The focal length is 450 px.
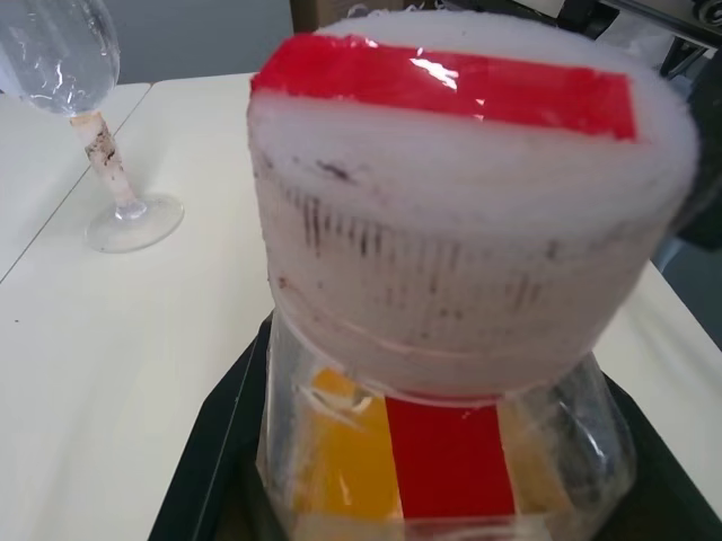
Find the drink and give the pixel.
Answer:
(340, 462)

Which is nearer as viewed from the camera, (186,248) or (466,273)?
(466,273)

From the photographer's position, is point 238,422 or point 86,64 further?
point 86,64

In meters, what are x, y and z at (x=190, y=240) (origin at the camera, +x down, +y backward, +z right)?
(-0.025, -0.315, -0.124)

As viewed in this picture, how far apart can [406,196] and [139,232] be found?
319mm

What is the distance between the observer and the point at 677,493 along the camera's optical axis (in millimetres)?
60

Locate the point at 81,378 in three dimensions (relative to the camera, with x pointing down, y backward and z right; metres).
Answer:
(0.055, -0.235, -0.151)

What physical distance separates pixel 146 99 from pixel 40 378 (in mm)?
395

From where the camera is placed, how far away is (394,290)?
76 millimetres

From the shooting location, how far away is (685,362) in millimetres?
223

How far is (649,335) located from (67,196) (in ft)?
1.439

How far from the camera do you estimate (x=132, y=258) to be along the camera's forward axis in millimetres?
305

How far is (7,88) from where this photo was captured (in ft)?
0.795

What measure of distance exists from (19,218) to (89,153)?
0.120m

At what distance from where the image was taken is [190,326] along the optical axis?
25.6 cm

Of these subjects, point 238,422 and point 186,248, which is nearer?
point 238,422

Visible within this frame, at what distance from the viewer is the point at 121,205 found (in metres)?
0.330

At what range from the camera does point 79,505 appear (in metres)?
0.187
